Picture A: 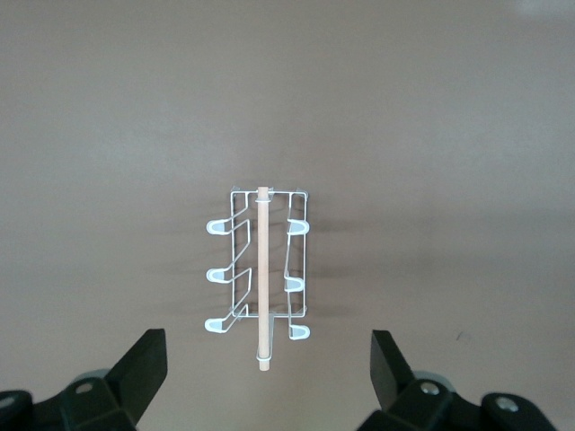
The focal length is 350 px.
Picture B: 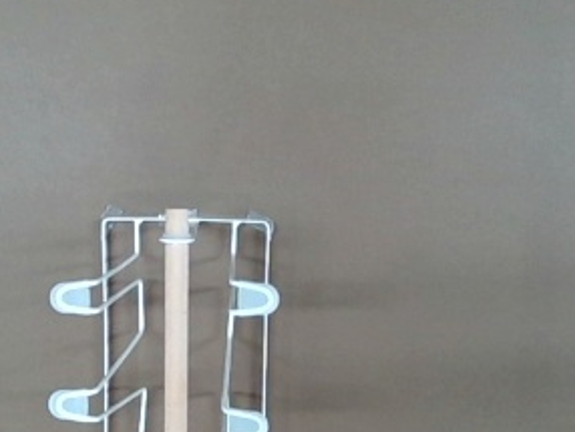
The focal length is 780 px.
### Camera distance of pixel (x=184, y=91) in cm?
61.4

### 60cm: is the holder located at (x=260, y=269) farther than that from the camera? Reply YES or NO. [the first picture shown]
NO

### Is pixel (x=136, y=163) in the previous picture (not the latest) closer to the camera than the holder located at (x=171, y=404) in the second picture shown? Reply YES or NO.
NO

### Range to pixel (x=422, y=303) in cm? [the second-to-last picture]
64.8

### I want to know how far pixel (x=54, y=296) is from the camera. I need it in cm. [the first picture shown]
63.8

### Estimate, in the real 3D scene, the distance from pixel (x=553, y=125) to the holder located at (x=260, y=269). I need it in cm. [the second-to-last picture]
57.7

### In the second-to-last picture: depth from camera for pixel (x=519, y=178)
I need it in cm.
62.0

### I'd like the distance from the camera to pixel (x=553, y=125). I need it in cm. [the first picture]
60.9

